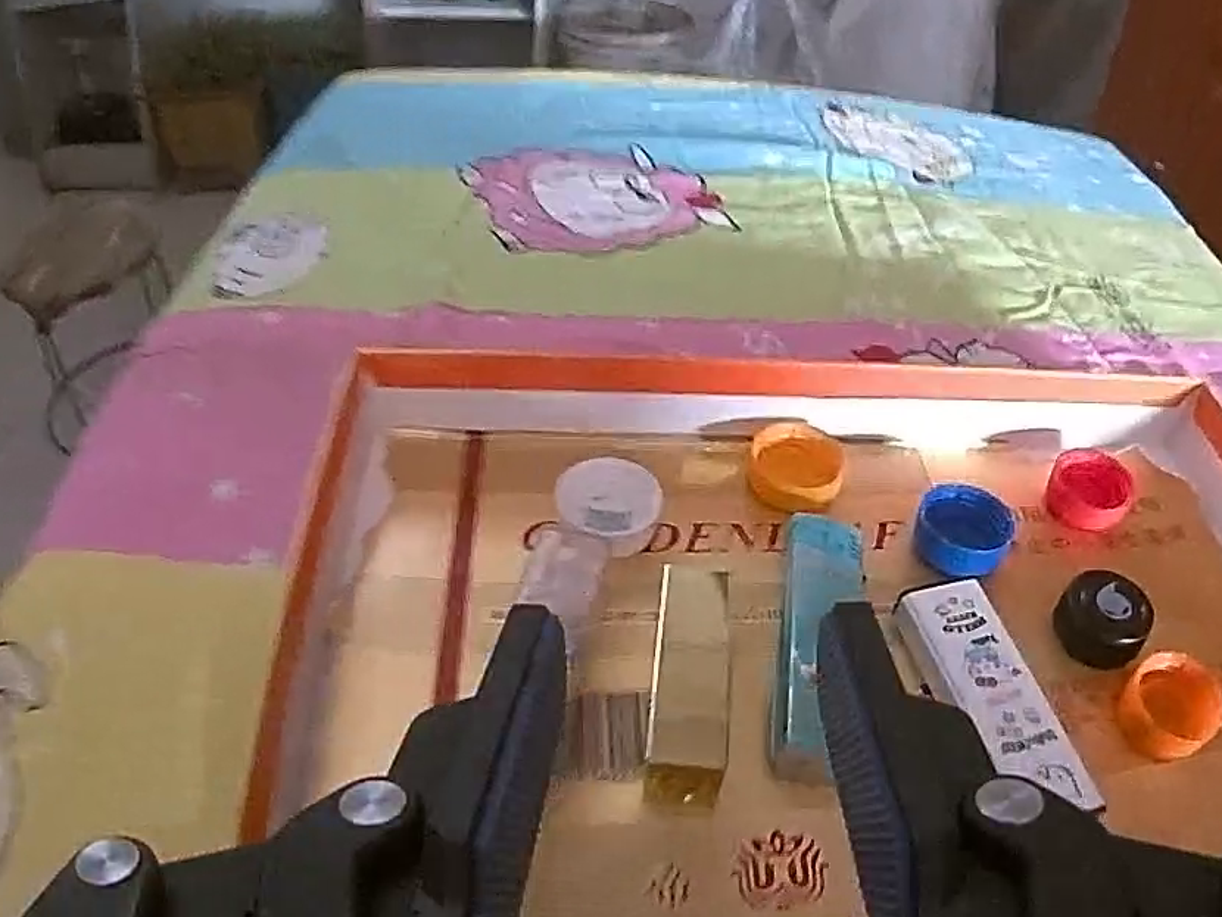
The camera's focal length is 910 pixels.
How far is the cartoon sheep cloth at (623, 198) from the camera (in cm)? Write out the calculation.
Real size ≈ 11.3 cm
Edge pixels: (483, 206), (714, 194)
Size in the image = √((714 - 483)² + (206 - 194)²) = 231 px
Depth = focal length × real size / size in the image = 910 × 11.3 / 231 = 44.5 cm
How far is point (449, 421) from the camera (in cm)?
28.1
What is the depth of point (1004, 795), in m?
0.08
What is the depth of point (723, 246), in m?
0.40
